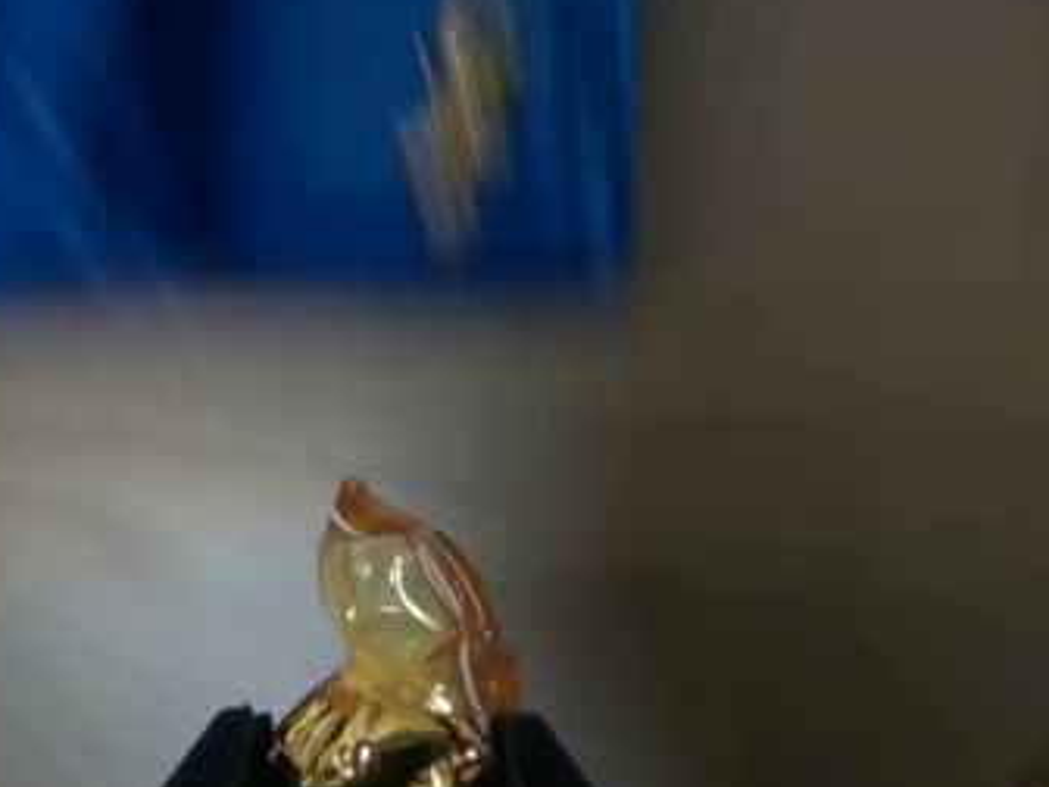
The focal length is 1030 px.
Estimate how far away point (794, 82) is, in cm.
25.9
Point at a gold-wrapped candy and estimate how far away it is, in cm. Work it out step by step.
Position in the image: (382, 741)
Opposite edges: (300, 705), (490, 743)
Span in the image = sqrt((490 - 300)**2 + (743 - 705)**2) = 194 px
True span ~ 1.7 cm
Distance from the camera = focal length * true span / span in the image = 1030 * 1.7 / 194 = 9.0 cm
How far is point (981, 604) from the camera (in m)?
0.24
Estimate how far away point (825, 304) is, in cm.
25.0
